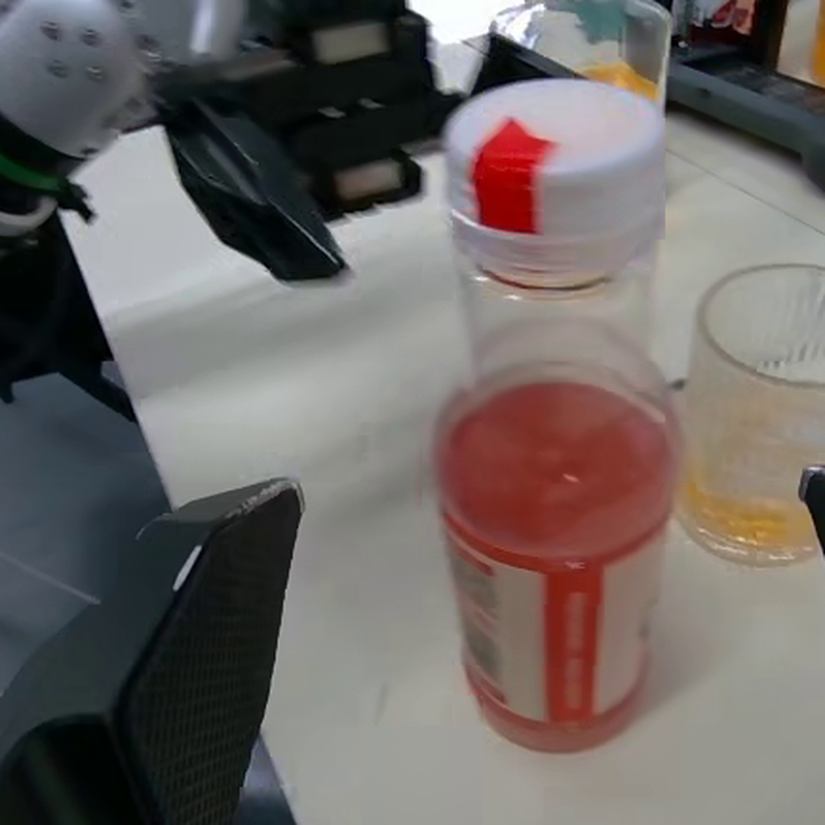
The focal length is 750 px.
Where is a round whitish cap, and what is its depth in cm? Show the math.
Position in the image: (556, 162)
Opposite edges: (449, 176), (664, 176)
Apparent span = 664 - 449 = 215 px
Actual span ≈ 3.5 cm
Distance = focal length * actual span / apparent span = 750 * 3.5 / 215 = 12.2 cm
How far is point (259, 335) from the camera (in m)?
0.405
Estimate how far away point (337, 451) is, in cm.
33.9
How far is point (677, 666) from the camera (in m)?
0.259
